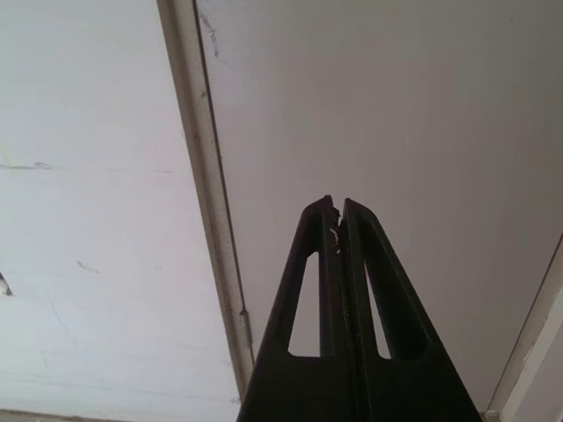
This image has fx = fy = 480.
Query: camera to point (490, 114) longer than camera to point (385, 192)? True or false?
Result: False
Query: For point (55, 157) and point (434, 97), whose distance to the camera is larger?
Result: point (55, 157)
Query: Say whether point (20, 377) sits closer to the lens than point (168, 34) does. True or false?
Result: False
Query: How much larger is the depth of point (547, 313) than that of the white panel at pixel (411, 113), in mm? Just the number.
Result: 125
